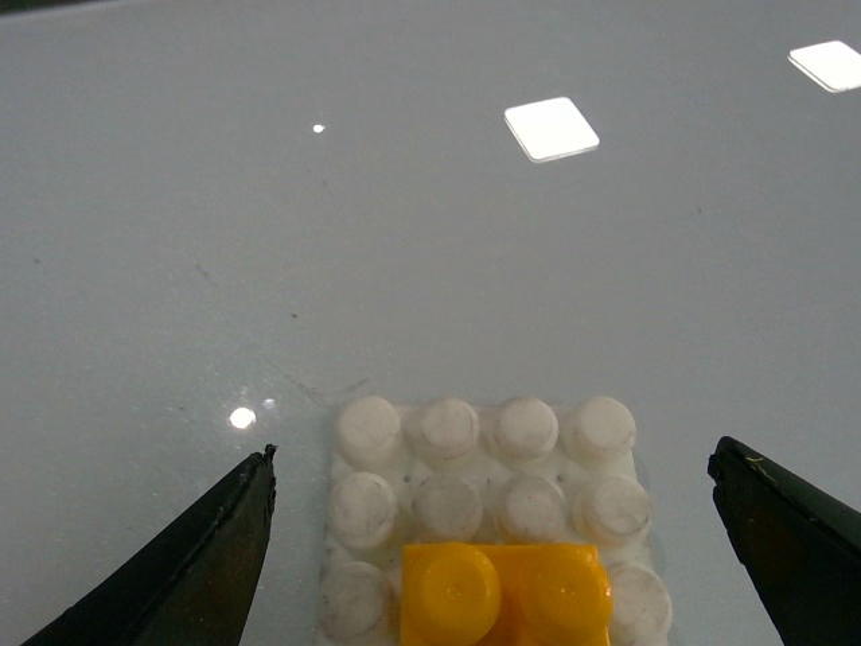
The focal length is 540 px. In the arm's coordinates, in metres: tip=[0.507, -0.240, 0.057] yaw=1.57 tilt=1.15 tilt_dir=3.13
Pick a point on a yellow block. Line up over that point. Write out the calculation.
Yellow block: pixel (498, 592)
Spot straight below the gripper: (449, 539)
Offset right in the picture ≈ 0.014 m
Offset up in the picture ≈ -0.014 m
Picture right, in the arm's axes = (cos(yaw), sin(yaw)) = (cos(1.57), sin(1.57)) = (0.001, 1.000)
Picture up, in the arm's axes = (-sin(yaw), cos(yaw)) = (-1.000, 0.001)
Move = offset right * picture right + offset up * picture up = 0.014 * (0.001, 1.000) + (-0.014) * (-1.000, 0.001) = (0.014, 0.014) m
Target = tip + move = (0.507, -0.240) + (0.014, 0.014) = (0.521, -0.226) m
Length of the move = sqrt(0.014^2 + 0.014^2) = 0.01980 m
Lined up before the move (within 0.02 m)? 0.01980 < 0.02, so yes
